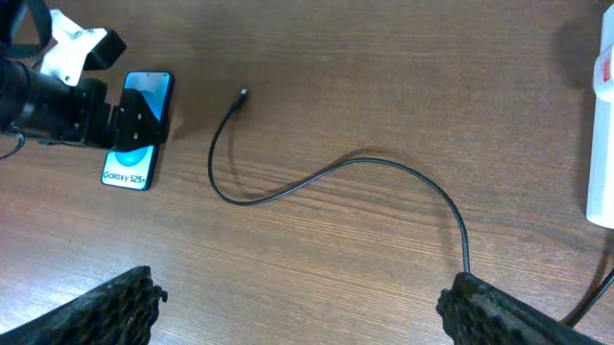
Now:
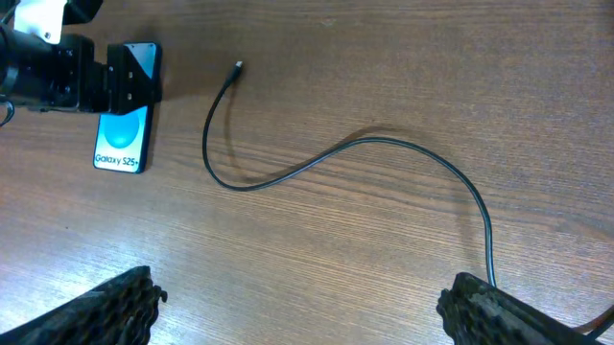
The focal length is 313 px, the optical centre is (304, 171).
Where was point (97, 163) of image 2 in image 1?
[105, 179]
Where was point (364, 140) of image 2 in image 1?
[355, 160]
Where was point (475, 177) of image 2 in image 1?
[453, 194]
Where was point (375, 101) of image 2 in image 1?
[365, 126]
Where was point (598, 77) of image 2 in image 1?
[550, 110]
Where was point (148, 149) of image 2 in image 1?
[155, 168]
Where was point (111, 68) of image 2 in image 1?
moved
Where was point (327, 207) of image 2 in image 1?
[322, 221]
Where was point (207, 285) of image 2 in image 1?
[207, 295]
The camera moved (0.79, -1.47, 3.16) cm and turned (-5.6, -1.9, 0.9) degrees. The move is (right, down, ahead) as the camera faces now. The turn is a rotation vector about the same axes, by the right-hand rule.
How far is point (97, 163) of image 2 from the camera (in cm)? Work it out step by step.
Match in image 1: (105, 179)
Lens distortion: small
Without the rotation = (105, 179) rotated by (5.6, 1.9, -0.9) degrees = (119, 152)
Disparity in x = 119 − 97 = 22 px
Pixels from centre = 119 − 304 = -185 px
Depth = (focal length × move right − pixels from centre × move ahead) / disparity = (313 × 0.79 − (-185) × 3.16) / 22 = (247.27 − (-584.6)) / 22 = 831.87 / 22 = 37.8 cm
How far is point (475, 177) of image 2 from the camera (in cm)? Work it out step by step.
Match in image 1: (453, 194)
Lens distortion: small
Without the rotation = (453, 194) rotated by (5.6, 1.9, -0.9) degrees = (466, 161)
Disparity in y = 161 − 177 = -16 px
Pixels from centre = 161 − 171 = -10 px
Depth = (focal length × move down − pixels from centre × move ahead) / disparity = (313 × (-1.47) − (-10) × 3.16) / (-16) = (-460.11 − (-31.6)) / (-16) = -428.51 / (-16) = 26.8 cm
